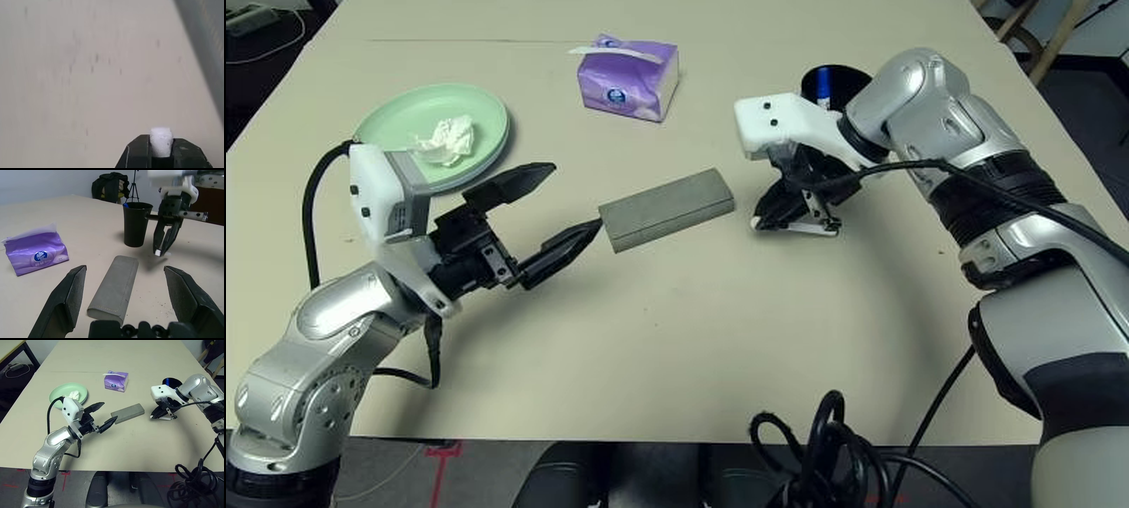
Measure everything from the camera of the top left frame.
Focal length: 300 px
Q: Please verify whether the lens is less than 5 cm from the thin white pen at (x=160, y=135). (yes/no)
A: no
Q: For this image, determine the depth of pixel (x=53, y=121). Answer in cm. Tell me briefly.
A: Pixel (x=53, y=121) lies at roughly 18.4 cm from the camera.
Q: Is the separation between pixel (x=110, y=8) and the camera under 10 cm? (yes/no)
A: no
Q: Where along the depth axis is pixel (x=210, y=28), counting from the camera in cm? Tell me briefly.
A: From the lens, pixel (x=210, y=28) is about 16.3 cm away.
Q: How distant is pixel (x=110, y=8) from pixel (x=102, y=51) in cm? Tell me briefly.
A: Between pixel (x=102, y=51) and pixel (x=110, y=8), the distance is 2.7 cm.
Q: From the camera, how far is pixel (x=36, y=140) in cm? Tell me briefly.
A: Along the camera's viewing axis, pixel (x=36, y=140) is 18.3 cm out.
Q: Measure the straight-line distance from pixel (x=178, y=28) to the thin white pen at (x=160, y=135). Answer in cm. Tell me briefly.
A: The estimated distance from the thin white pen at (x=160, y=135) to pixel (x=178, y=28) is 8.8 cm.
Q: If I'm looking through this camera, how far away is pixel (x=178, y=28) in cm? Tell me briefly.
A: Relative to the camera, pixel (x=178, y=28) sits at a depth of 18.2 cm.
